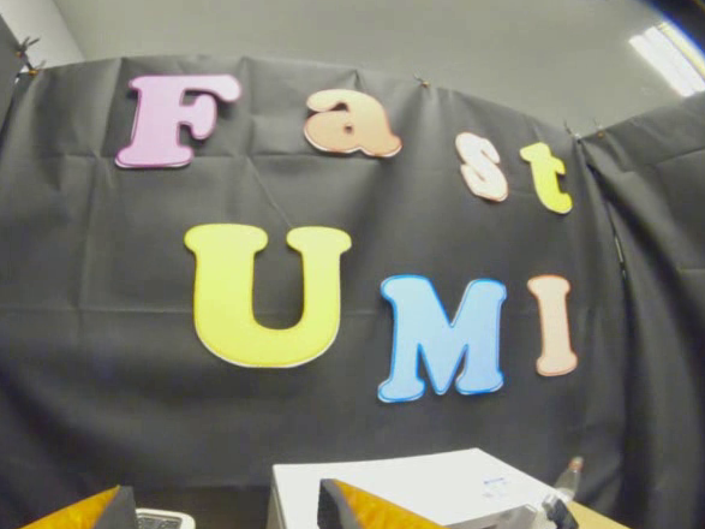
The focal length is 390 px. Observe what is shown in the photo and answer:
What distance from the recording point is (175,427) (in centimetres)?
61.7

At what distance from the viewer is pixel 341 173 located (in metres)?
0.916

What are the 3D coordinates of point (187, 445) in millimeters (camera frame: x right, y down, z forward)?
(-301, 400, 617)

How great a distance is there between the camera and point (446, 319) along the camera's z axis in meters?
0.915

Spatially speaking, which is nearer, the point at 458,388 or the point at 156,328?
the point at 156,328

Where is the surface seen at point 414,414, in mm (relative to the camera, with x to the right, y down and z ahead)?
(165, 377, 828)

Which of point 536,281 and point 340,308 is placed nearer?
point 340,308

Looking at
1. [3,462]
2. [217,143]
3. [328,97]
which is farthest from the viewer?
[328,97]

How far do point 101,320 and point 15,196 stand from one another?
1.311ft

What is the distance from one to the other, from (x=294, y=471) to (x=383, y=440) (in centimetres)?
29.1

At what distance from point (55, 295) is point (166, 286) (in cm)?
23.6

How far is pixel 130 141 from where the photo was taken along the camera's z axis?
0.766 meters

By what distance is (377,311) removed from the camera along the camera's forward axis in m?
0.855

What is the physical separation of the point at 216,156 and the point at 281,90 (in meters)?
0.310

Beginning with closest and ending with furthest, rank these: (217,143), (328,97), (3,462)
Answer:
(3,462) → (217,143) → (328,97)

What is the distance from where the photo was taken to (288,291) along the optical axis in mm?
797

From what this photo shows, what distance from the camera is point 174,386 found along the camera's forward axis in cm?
63.7

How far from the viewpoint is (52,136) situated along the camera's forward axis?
68.0cm

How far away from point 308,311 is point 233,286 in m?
0.165

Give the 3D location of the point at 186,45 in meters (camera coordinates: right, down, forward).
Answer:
(-0.901, -1.703, 2.001)

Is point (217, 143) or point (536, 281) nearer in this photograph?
point (217, 143)

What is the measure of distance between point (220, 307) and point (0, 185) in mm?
615

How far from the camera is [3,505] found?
404 millimetres
